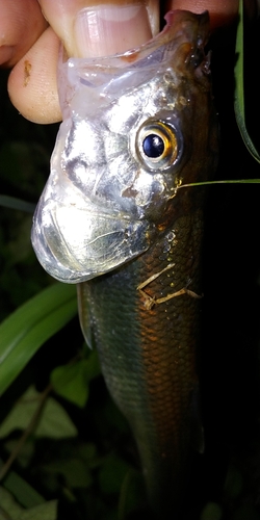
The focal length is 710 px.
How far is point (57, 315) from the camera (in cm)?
17.7
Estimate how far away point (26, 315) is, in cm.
17.1
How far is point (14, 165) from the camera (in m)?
0.247
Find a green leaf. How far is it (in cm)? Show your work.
Location: (76, 379)
Edge pixels: (61, 396), (97, 354)
Apparent span = √((97 − 61)² + (396 − 354)²) = 55 px
Actual span ≈ 1.6 cm
Depth = focal length × actual span ÷ apparent span = 710 × 1.6 ÷ 55 = 20.7 cm
